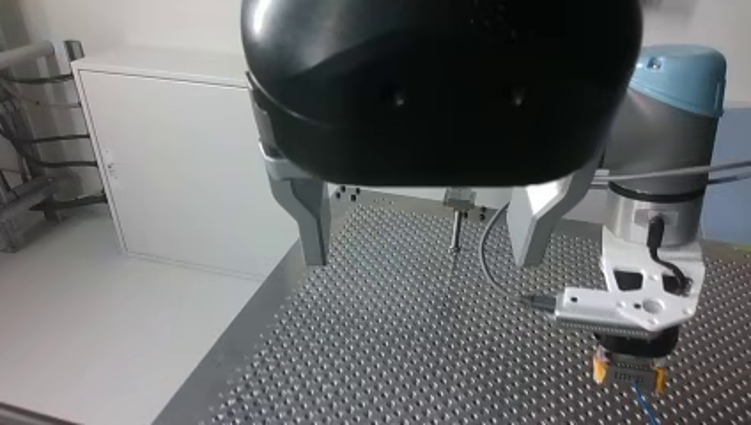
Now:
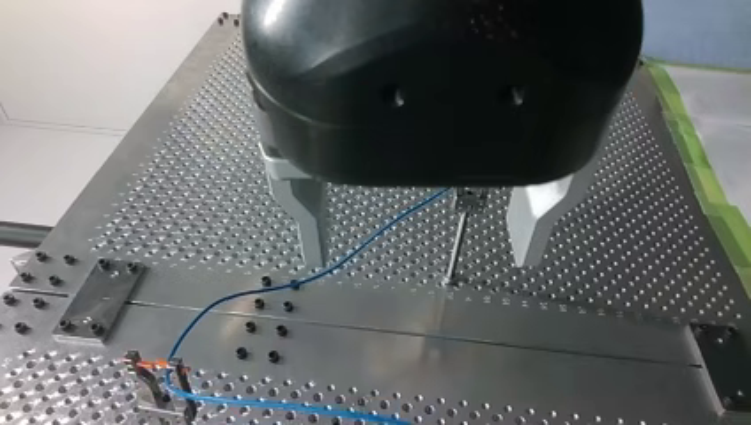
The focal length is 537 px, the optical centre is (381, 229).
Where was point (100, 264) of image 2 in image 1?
out of view
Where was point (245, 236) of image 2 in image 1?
out of view
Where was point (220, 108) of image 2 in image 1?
[329, 300]
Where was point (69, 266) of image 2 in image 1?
out of view
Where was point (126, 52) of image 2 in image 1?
[244, 200]
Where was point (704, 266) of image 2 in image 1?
out of view
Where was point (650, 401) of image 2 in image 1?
out of view
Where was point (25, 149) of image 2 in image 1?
[137, 283]
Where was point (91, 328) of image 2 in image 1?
out of view
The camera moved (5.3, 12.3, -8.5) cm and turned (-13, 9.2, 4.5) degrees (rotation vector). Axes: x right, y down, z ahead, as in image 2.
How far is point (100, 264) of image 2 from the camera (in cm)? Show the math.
Same point in image 1: out of view, so can't triangulate
Estimated depth ≈ 56.9 cm
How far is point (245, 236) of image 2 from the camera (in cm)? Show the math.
Same point in image 1: out of view, so can't triangulate
Estimated depth ≈ 62.2 cm
